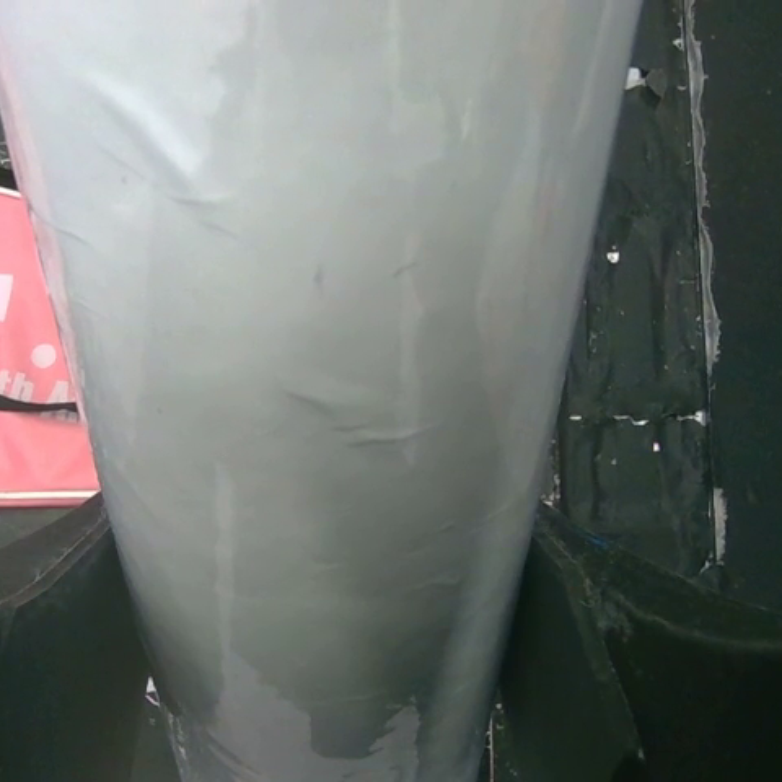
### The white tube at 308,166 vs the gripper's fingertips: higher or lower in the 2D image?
Higher

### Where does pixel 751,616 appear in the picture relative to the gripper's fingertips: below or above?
Below

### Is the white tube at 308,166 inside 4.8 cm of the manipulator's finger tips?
Nope

